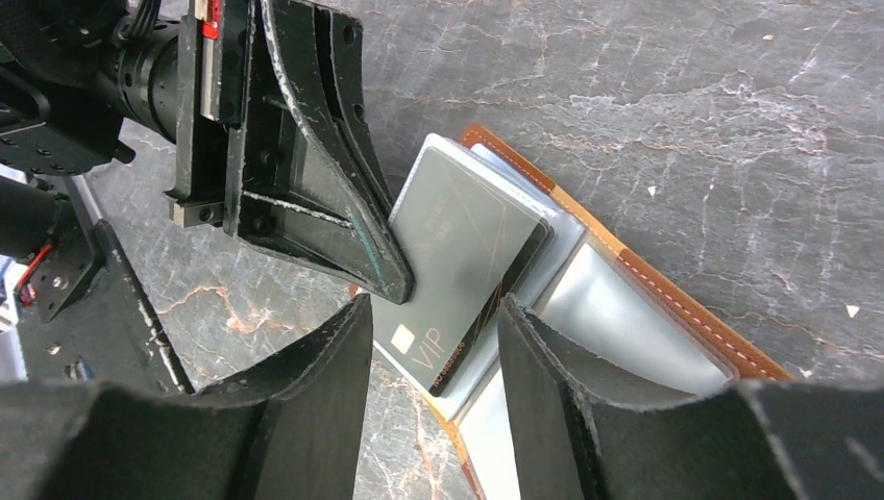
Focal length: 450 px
**In relation to the dark grey credit card, is the brown leather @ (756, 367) right or left in the image?**
Right.

**Tell me if the brown leather is up or down from the dark grey credit card in this photo.**
Down.

**If the gripper moves 5.1cm straight forward, do its fingertips undershoot the position level with the dark grey credit card?**
No.

